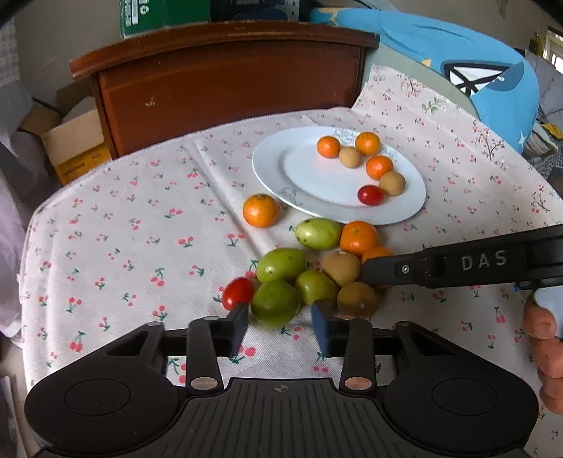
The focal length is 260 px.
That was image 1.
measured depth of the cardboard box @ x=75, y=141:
337 mm
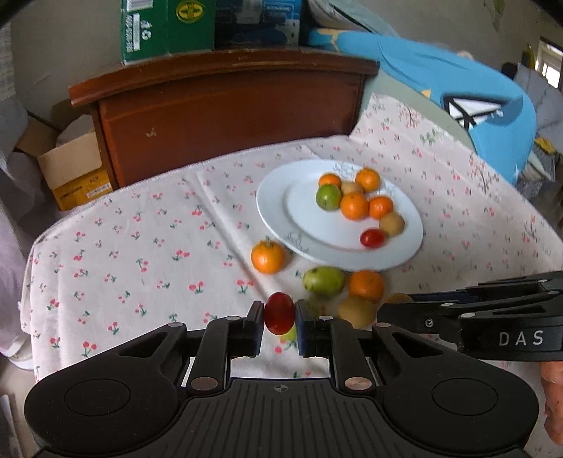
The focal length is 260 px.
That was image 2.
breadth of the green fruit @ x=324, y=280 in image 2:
35 mm
